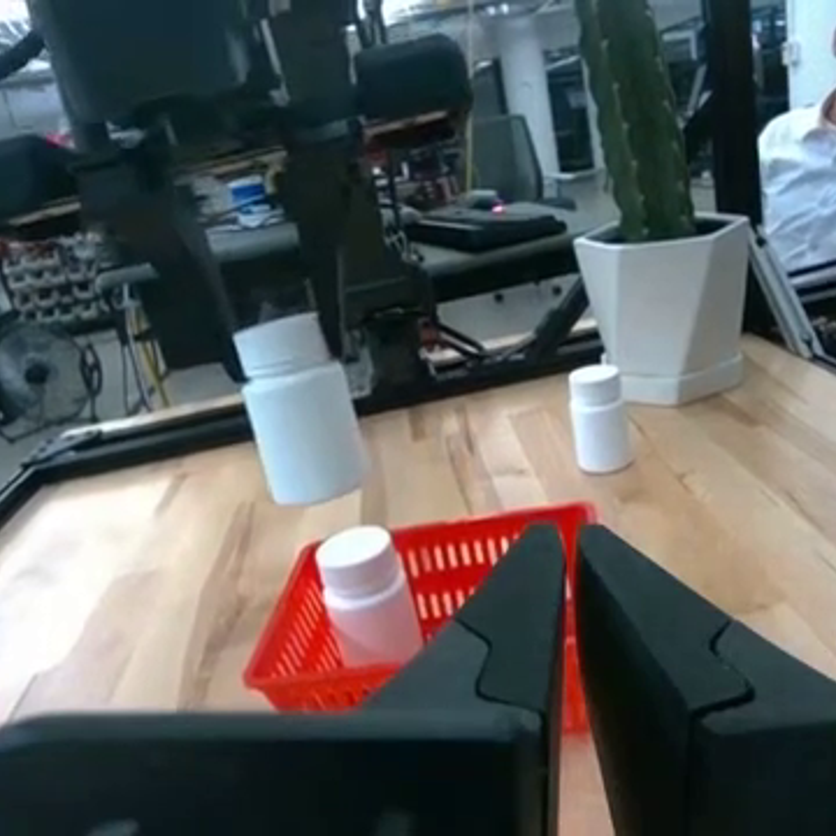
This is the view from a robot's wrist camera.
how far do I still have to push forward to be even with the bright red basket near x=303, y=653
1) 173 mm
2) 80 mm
1
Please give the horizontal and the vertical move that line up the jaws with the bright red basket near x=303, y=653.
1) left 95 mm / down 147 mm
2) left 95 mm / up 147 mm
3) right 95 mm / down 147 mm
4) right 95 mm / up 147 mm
1
